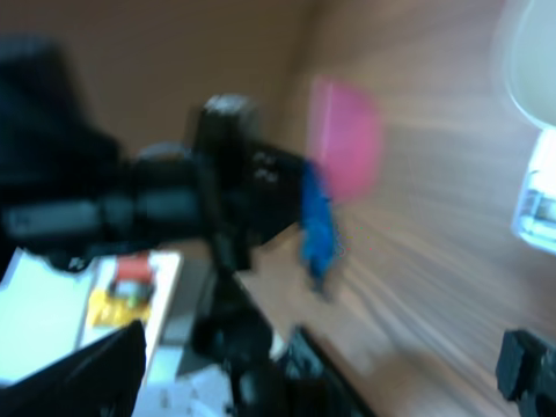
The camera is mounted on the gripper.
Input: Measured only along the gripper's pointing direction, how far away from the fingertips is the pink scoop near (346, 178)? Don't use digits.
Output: five inches
